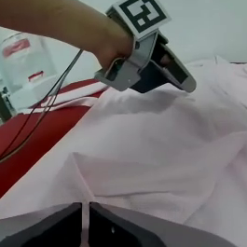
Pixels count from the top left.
Input: Find the depth of pixel (209,136). Round it. Write numbers in words.
Output: Eighteen centimetres
Input: Looking at this photo, what's the depth of pixel (190,158)? Round it. Write numbers in words.
Output: Sixteen centimetres
Input: For this image, determine the depth of pixel (119,218). Round it. Write numbers in words.
Output: Eight centimetres
Input: In this picture, how far from the camera is pixel (204,213)? Round it. Write numbers in words.
Output: Ten centimetres
Input: Pick the farther one: pixel (104,150) or pixel (200,102).
Output: Pixel (200,102)
